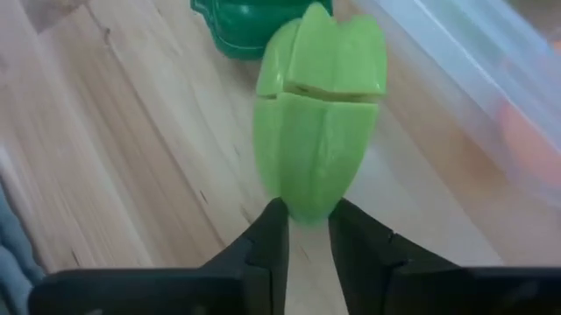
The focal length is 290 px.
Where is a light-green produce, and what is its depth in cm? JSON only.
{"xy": [317, 104], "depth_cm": 9.1}
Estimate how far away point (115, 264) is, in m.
0.14
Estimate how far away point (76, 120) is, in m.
0.15
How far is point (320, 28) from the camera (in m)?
0.10
